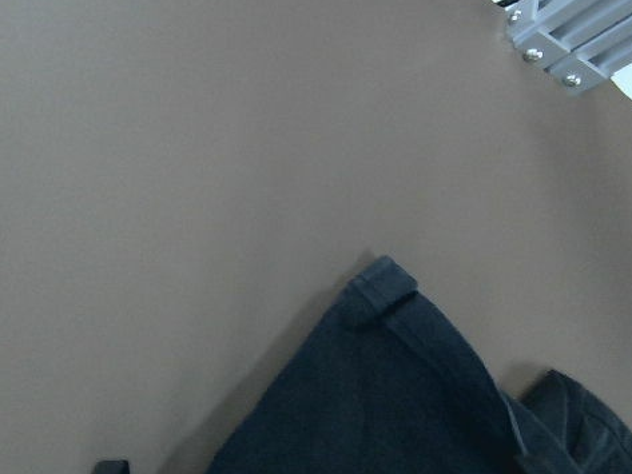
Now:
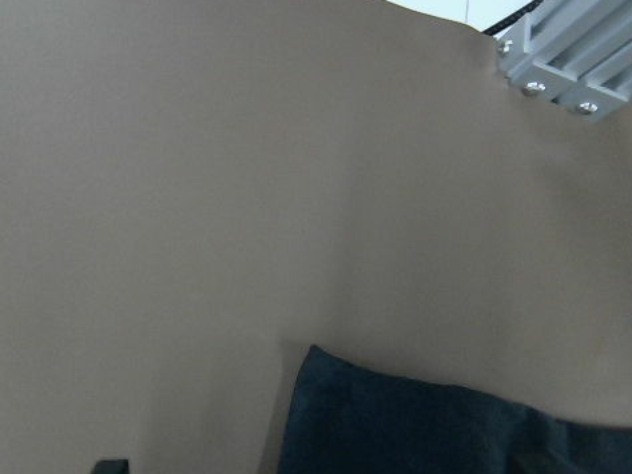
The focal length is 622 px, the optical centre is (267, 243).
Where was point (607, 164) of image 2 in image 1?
[581, 133]
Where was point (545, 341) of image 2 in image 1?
[521, 261]
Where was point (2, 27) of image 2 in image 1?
out of view
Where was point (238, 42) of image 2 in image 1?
out of view
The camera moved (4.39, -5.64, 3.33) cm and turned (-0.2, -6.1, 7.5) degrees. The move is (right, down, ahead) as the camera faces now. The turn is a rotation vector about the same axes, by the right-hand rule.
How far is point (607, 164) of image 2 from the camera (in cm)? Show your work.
Match in image 1: (581, 133)
Lens distortion: small
Corrected for the turn = (581, 133) rotated by (0.2, 6.1, -7.5) degrees = (650, 77)
Disparity in y = 77 - 164 = -87 px
Pixels from centre = 77 - 243 = -166 px
Depth = (focal length · move down - pixels from centre · move ahead) / disparity = (622 · (-5.64) - (-166) · 3.33) / (-87) = (-3508.08 - (-552.78)) / (-87) = -2955.3 / (-87) = 34.0 cm
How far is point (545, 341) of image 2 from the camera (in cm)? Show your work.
Match in image 1: (521, 261)
Lens distortion: small
Corrected for the turn = (521, 261) rotated by (0.2, 6.1, -7.5) degrees = (602, 220)
Disparity in y = 220 - 341 = -121 px
Pixels from centre = 220 - 243 = -23 px
Depth = (focal length · move down - pixels from centre · move ahead) / disparity = (622 · (-5.64) - (-23) · 3.33) / (-121) = (-3508.08 - (-76.59)) / (-121) = -3431.49 / (-121) = 28.4 cm
